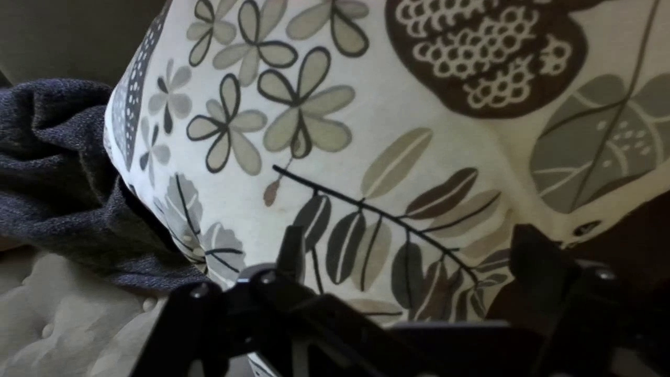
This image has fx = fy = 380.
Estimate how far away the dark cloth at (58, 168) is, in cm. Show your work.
Physical span ≈ 25.7 cm
Endpoints: (15, 85), (119, 285)
Apparent span = √((119 − 15)² + (285 − 85)²) = 225 px
Depth = focal length × physical span / apparent span = 380 × 25.7 / 225 = 43.4 cm
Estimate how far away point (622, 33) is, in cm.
19.8
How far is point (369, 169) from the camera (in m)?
0.21
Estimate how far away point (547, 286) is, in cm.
13.3
